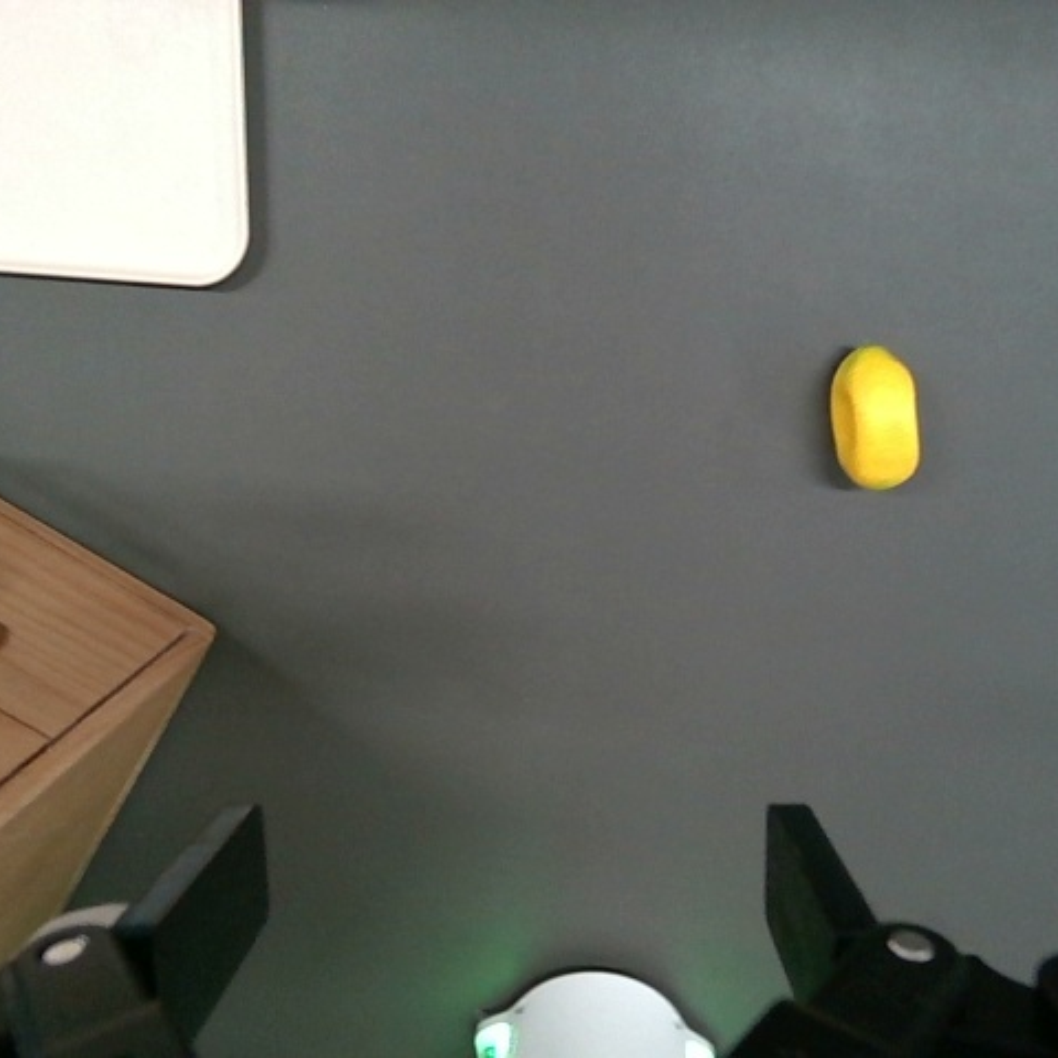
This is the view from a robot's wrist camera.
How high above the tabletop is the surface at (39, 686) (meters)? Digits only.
0.139
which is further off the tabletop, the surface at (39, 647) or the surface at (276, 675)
surface at (39, 647)
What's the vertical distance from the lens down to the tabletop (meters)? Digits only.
0.532
